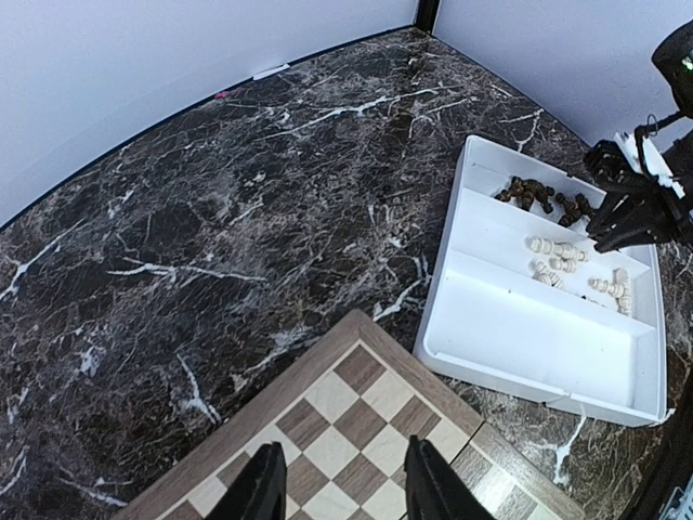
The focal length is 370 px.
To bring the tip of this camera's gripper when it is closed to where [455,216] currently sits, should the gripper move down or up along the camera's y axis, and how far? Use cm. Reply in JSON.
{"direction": "up", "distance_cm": 9.7}

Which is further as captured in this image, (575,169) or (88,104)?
(575,169)

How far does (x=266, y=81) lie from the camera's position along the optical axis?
19.20 inches

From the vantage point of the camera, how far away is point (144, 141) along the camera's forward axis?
16.59 inches

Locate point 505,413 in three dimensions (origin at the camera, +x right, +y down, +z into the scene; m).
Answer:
(0.149, 0.135, 0.289)

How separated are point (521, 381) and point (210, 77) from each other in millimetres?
533

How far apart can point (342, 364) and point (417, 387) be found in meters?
0.061

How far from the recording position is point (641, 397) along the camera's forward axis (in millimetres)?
278

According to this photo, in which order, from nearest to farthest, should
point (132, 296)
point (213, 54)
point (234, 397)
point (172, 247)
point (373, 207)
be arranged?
point (234, 397) → point (132, 296) → point (172, 247) → point (373, 207) → point (213, 54)

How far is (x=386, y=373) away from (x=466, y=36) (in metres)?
0.660

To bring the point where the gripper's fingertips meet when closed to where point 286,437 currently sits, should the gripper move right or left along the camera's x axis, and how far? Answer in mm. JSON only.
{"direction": "left", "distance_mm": 40}

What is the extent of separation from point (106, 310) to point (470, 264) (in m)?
0.352

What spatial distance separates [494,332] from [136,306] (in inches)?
13.30

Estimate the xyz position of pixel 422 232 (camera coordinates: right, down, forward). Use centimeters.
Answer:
(8.8, -3.0, 37.5)

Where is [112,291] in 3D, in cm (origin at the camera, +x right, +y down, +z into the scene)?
(-22.4, 3.0, 32.3)

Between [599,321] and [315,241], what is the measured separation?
31.1 cm

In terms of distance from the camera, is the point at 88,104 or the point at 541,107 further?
the point at 541,107

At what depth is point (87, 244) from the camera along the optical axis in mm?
347

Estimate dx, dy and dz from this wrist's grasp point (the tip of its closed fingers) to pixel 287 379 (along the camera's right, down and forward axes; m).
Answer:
(-0.040, 0.036, 0.181)

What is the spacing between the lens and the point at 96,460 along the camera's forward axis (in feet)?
0.806

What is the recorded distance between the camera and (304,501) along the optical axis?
229 millimetres

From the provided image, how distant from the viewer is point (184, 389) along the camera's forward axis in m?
0.286

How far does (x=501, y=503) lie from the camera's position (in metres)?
0.229

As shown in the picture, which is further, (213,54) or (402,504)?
(213,54)

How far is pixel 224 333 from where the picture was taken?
31.3 centimetres

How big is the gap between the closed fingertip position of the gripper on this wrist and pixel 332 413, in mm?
180

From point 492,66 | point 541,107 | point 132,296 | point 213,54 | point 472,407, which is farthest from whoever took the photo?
point 492,66
